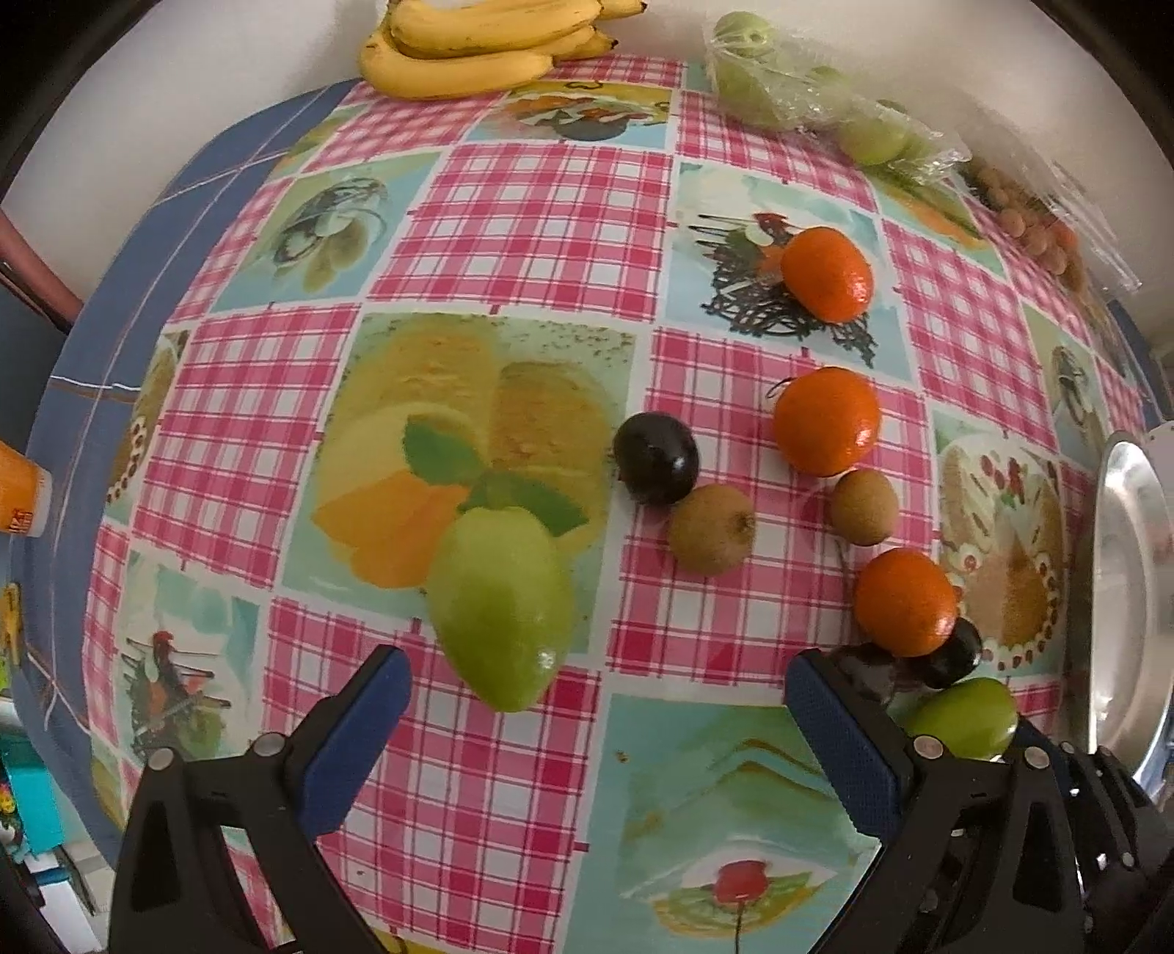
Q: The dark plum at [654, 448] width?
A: 23 mm.
